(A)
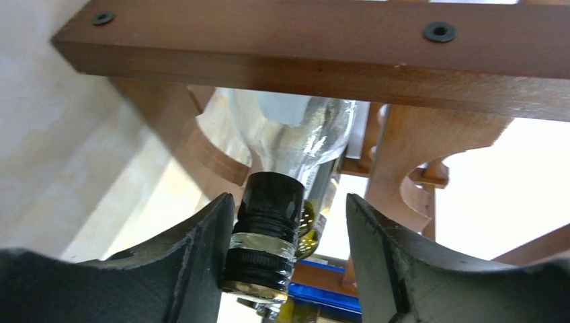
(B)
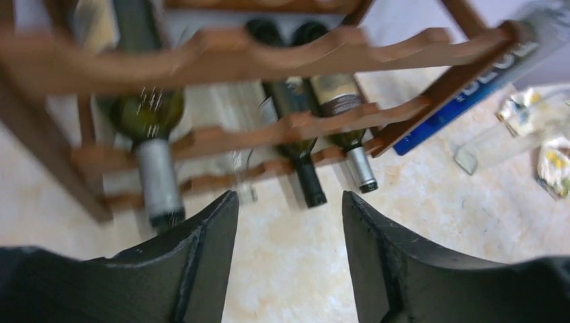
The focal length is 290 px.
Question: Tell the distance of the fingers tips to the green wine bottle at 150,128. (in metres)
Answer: 0.15 m

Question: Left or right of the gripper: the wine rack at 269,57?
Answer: left

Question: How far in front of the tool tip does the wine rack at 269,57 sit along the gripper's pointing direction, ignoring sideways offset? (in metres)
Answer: 0.09 m

